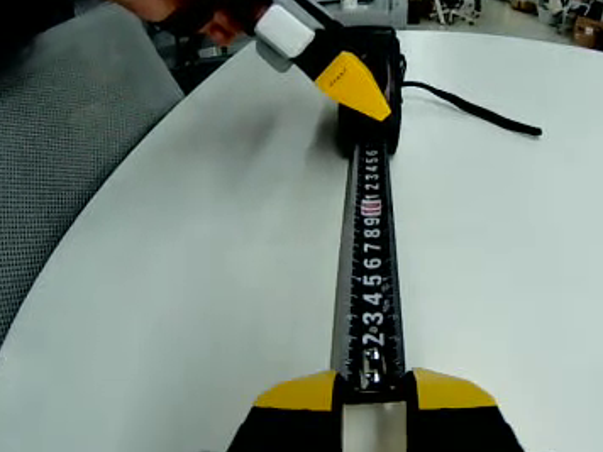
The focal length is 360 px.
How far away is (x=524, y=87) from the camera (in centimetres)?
32.7

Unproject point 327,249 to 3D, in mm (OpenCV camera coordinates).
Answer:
(14, 13, 192)

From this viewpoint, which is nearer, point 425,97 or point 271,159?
point 271,159

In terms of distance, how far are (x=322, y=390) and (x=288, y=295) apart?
0.082 metres

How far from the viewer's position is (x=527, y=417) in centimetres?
10.6

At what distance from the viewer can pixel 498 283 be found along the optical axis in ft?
0.511

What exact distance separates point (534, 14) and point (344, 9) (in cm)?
476.9

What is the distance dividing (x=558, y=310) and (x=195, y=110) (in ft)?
1.234

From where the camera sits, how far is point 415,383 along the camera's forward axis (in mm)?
92

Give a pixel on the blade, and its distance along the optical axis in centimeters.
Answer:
(368, 276), 15.4 centimeters

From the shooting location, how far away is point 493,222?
0.610 ft

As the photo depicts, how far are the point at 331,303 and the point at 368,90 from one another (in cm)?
13.0

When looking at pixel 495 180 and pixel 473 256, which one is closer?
pixel 473 256

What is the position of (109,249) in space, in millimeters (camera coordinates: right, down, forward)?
(-133, 17, 220)

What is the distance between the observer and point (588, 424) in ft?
0.306

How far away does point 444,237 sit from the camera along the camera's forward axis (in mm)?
184

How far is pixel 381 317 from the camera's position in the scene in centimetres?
13.6

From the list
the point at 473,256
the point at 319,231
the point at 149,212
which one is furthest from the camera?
the point at 149,212
